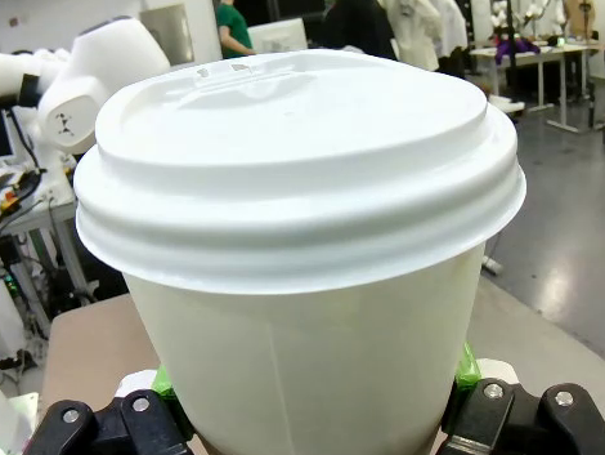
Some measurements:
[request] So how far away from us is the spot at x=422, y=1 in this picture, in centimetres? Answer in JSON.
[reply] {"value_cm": 303.2}
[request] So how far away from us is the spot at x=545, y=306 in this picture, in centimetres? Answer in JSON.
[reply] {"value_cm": 200.8}
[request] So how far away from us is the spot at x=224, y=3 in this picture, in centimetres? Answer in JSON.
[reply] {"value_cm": 382.4}
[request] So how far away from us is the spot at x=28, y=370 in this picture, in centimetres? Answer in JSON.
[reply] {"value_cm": 200.8}
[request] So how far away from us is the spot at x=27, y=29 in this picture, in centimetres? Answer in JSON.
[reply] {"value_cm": 475.5}
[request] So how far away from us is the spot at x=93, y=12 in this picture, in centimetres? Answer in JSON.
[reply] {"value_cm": 505.4}
